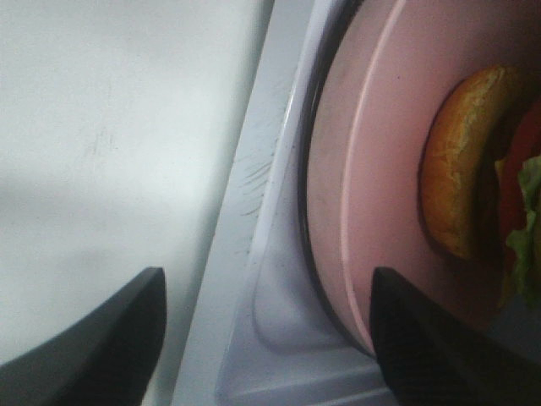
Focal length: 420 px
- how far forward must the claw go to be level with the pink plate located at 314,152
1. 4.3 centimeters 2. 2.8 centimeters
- 1. 4.3 centimeters
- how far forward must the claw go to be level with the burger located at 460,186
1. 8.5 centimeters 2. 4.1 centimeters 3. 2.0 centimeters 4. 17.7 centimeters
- 1. 8.5 centimeters
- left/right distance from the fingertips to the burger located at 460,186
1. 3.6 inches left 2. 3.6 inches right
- 2. 3.6 inches right
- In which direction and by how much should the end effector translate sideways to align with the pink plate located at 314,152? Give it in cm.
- 1.6 centimeters right
